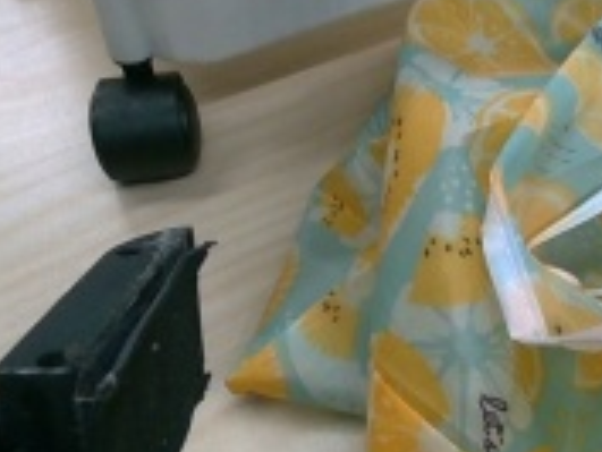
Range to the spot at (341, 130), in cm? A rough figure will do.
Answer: 27 cm
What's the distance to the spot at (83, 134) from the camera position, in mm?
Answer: 275 mm
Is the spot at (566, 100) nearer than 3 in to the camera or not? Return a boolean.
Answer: false
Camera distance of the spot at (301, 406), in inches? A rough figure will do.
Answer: 8 in
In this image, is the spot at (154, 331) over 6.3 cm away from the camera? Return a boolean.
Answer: true
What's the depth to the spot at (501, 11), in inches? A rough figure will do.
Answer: 9 in
